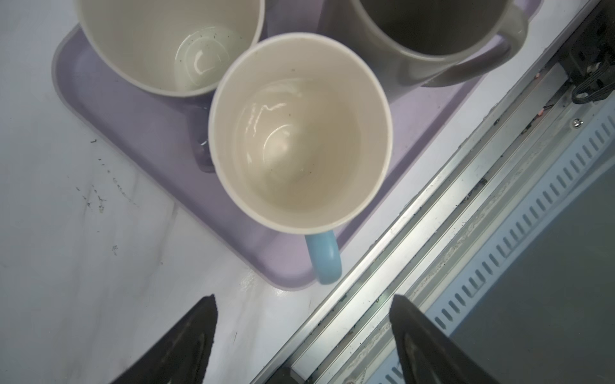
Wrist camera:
[request] What about the light blue ceramic mug located at (308, 80), within 25 cm of the jaw tips? Write 1 for yes and 0 for no.
[reply] 1
